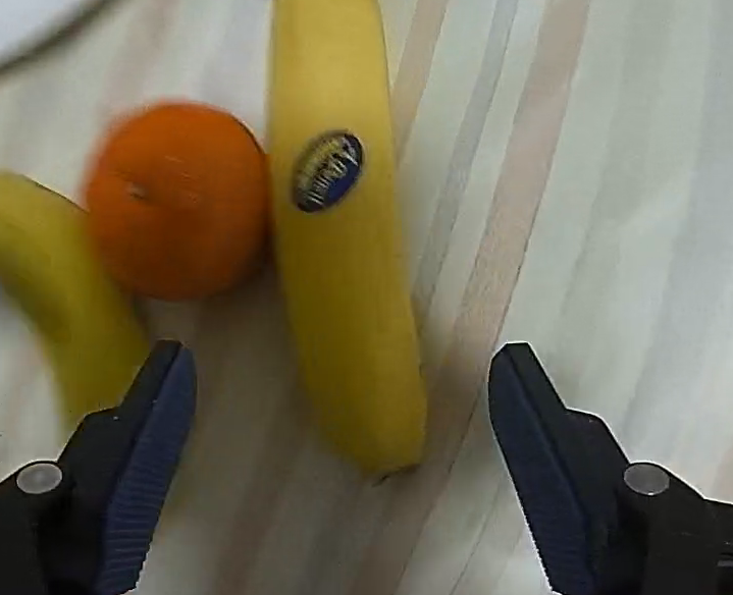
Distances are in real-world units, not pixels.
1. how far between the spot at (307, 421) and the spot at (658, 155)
0.121 meters
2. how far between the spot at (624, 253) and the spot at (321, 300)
0.079 meters
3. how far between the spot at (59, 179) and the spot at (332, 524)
0.133 meters
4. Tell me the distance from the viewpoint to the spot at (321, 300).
0.150 meters
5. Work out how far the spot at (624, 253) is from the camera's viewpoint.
0.156 meters
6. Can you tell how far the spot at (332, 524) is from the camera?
0.172 meters
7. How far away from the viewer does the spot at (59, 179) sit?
0.181 meters
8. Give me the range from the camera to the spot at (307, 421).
0.174 meters
